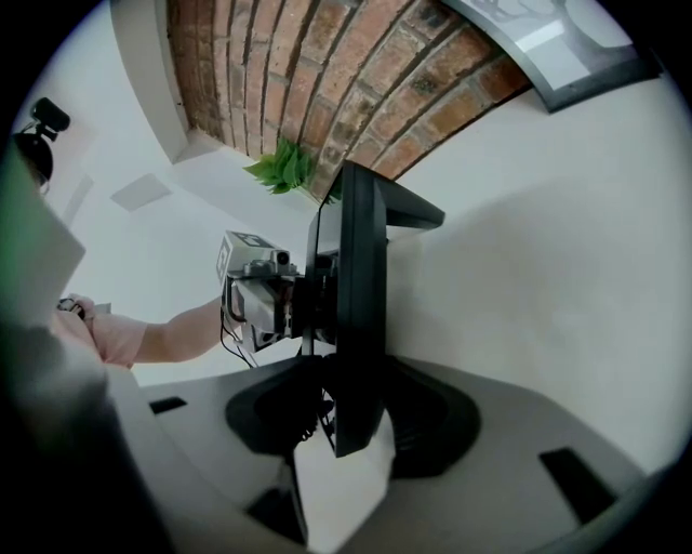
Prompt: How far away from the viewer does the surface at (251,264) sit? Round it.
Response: ~18cm.

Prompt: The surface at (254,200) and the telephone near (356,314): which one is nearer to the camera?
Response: The telephone near (356,314).

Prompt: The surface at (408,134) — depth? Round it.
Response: ~23cm.

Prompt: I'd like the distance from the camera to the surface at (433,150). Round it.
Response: ~24cm.

